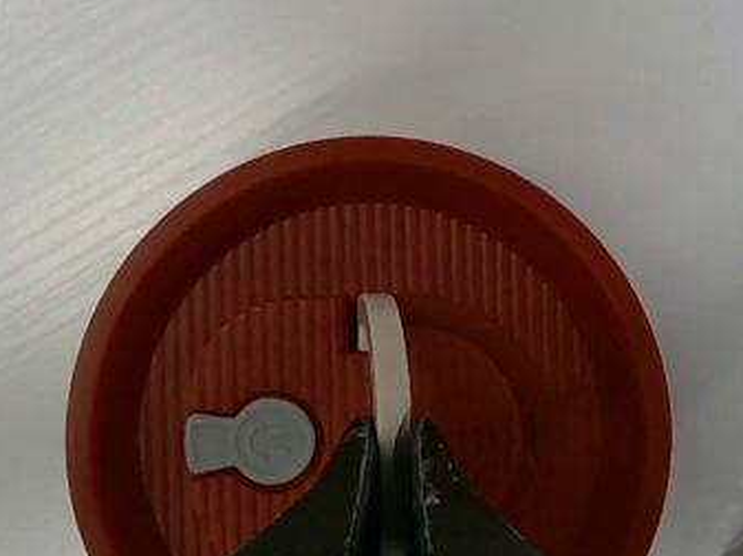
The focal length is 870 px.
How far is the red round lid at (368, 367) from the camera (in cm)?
16.2
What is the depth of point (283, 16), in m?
0.221
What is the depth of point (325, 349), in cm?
16.5
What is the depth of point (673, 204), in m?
0.227
